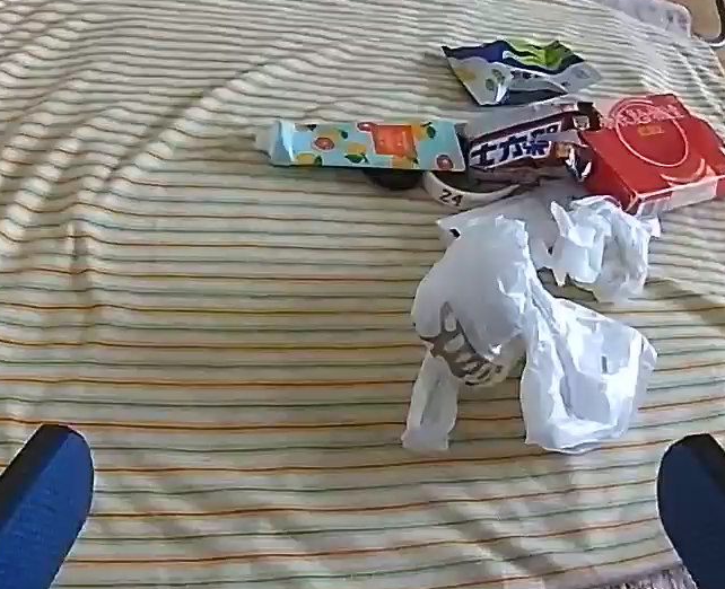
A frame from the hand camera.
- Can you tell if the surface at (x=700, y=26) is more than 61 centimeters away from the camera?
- Yes
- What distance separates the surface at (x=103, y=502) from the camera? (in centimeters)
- The surface at (x=103, y=502) sits about 24.0 centimeters away.
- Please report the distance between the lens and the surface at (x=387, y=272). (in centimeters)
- 32.8 centimeters.
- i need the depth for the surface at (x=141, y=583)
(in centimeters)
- About 22.6 centimeters.
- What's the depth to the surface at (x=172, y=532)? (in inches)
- I'd estimate 9.4 inches.
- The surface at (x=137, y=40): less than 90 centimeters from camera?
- Yes
